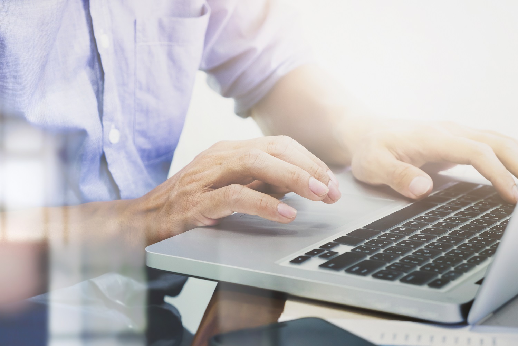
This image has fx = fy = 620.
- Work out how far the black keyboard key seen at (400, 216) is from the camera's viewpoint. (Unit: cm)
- 56.6 centimetres
